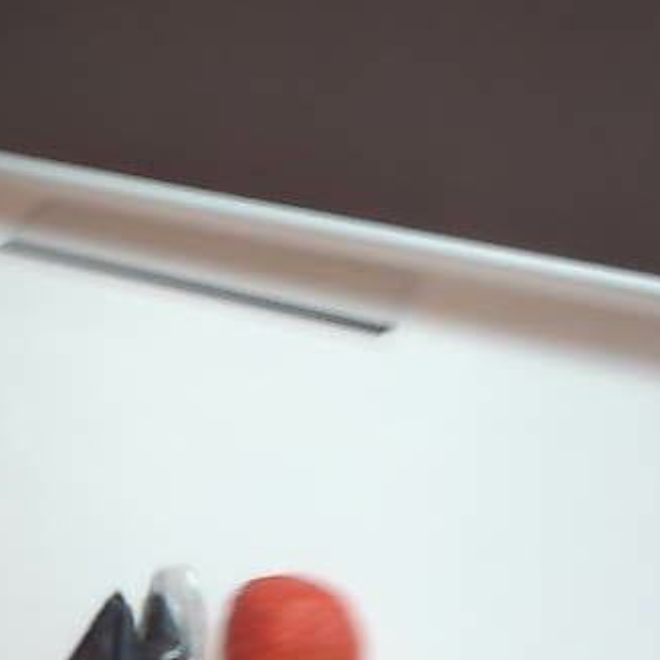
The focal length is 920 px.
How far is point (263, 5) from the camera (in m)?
0.74
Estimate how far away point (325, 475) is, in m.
0.62
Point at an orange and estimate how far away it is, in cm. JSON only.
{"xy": [291, 650], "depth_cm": 43.6}
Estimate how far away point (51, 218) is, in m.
0.92
